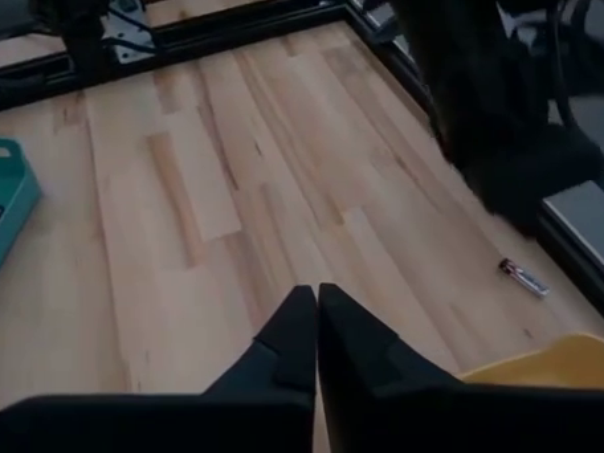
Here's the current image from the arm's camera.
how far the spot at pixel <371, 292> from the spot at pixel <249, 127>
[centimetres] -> They're about 24.7 cm apart.
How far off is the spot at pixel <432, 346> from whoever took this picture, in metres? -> The camera is 0.356 m from the spot at pixel <432, 346>.
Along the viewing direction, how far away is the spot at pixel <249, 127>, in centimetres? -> Depth: 50.9 cm.
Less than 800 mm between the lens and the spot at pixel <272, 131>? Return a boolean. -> True
